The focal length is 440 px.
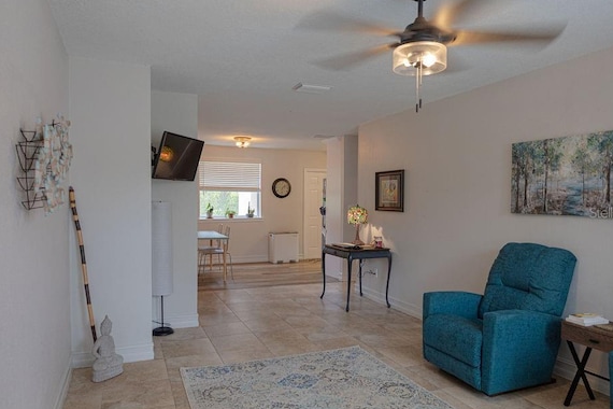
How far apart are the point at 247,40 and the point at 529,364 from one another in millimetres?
2955

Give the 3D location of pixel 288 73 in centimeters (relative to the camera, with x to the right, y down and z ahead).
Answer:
(-15, -112, 382)

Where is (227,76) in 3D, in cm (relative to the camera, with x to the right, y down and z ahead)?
(-70, -112, 392)

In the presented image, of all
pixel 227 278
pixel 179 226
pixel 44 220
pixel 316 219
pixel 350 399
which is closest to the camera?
pixel 44 220

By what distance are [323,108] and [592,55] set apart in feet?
9.01

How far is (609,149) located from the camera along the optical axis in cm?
307

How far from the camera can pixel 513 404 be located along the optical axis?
2.90 metres

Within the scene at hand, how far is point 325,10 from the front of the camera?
2548 mm

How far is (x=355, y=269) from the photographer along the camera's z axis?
683 cm

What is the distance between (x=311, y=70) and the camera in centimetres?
372

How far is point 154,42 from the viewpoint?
3.11 metres

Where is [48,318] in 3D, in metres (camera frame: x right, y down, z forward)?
(-1.45, 0.64, 2.48)

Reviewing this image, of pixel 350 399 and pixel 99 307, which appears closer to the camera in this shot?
pixel 350 399

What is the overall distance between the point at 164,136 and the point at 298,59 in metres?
1.54

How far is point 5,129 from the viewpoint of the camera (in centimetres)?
164

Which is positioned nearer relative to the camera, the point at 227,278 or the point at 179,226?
the point at 179,226

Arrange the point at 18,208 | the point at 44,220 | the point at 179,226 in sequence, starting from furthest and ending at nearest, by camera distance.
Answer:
1. the point at 179,226
2. the point at 44,220
3. the point at 18,208

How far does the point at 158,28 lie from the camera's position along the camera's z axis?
2854 millimetres

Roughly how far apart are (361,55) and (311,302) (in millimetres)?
3455

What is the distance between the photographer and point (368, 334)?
14.5ft

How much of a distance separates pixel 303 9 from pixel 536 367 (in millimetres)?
2814

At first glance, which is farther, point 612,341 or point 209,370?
point 209,370

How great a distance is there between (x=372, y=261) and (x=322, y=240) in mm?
3898
